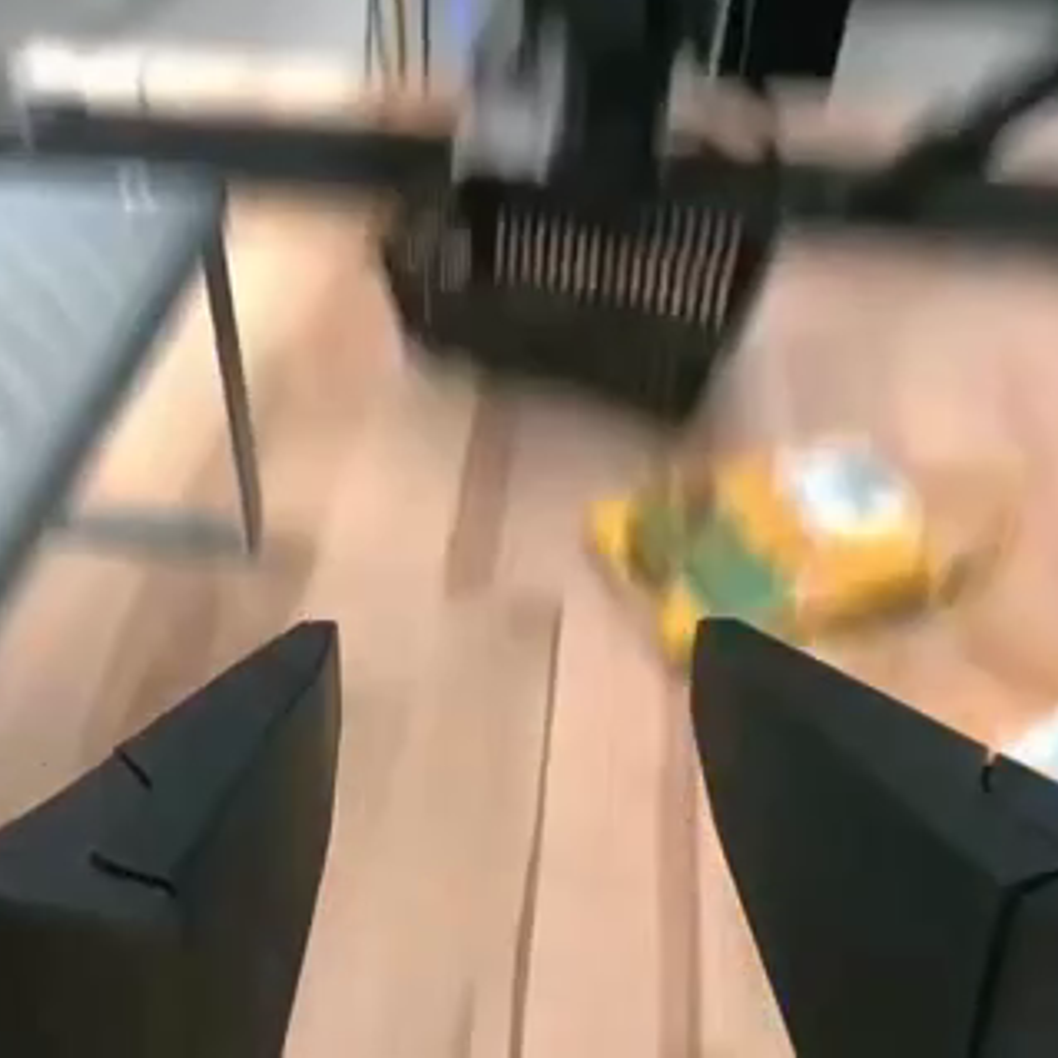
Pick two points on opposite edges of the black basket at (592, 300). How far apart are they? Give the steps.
Real size ≈ 15.2 cm
Opposite edges: (394, 228), (741, 327)
Apparent size = √((741 - 394)² + (327 - 228)²) = 361 px
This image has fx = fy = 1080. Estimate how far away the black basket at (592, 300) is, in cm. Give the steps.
Depth = focal length · real size / apparent size = 1080 · 15.2 / 361 = 45.5 cm
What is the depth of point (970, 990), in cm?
6.3
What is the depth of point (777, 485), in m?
0.394
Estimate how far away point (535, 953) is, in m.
0.274
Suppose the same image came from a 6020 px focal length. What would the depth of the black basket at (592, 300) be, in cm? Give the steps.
Depth = focal length · real size / apparent size = 6020 · 15.2 / 361 = 253.5 cm
